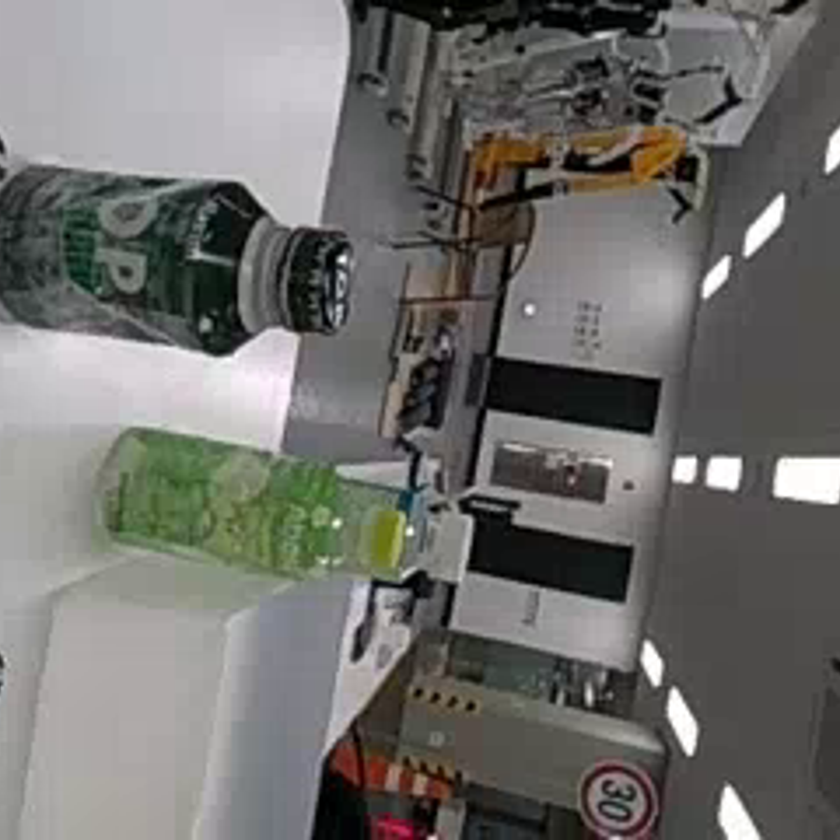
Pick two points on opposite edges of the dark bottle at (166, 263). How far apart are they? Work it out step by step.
Physical size ≈ 5.6 cm
Endpoints: (156, 339), (178, 180)
Apparent size = √((178 - 156)² + (339 - 180)²) = 161 px
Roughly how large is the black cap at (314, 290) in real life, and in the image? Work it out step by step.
Physical size ≈ 3.4 cm
Endpoints: (311, 329), (319, 231)
Apparent size = √((319 - 311)² + (329 - 231)²) = 98 px
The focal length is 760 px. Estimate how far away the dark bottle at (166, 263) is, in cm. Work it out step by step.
Distance from the camera = focal length × physical size / apparent size = 760 × 5.6 / 161 = 26.4 cm
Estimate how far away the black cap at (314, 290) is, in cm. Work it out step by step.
Distance from the camera = focal length × physical size / apparent size = 760 × 3.4 / 98 = 26.4 cm
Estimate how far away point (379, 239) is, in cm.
411.8
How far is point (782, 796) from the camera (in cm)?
430.8
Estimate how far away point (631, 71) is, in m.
3.622
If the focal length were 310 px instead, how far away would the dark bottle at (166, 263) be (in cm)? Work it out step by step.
Distance from the camera = focal length × physical size / apparent size = 310 × 5.6 / 161 = 10.8 cm
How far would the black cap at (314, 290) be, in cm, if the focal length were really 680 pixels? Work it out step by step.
Distance from the camera = focal length × physical size / apparent size = 680 × 3.4 / 98 = 23.6 cm
